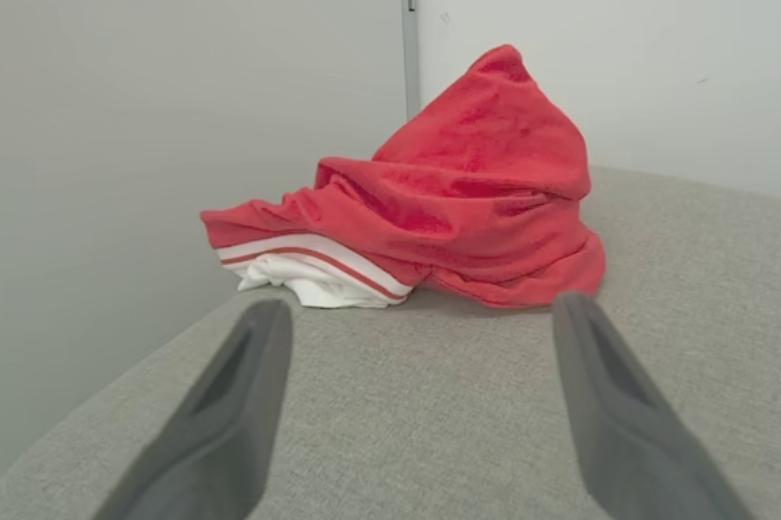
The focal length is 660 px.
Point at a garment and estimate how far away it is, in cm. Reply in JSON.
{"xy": [449, 212], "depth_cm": 32.6}
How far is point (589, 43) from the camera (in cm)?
71.7
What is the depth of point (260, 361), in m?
0.091
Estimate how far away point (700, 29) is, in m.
0.651
